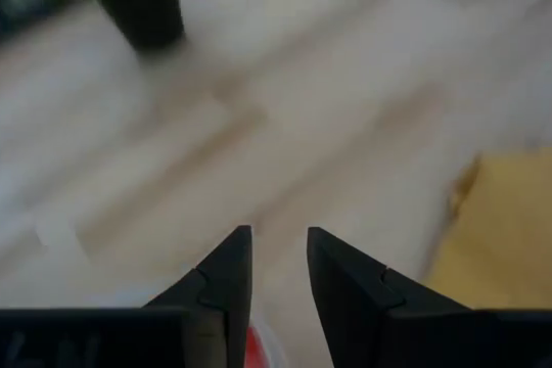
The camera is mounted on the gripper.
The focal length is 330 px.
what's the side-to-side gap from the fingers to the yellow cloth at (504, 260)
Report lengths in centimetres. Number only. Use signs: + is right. +14.8
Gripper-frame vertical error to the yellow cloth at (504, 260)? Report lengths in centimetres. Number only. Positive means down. +5.6
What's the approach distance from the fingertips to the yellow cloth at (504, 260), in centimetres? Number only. 7.9
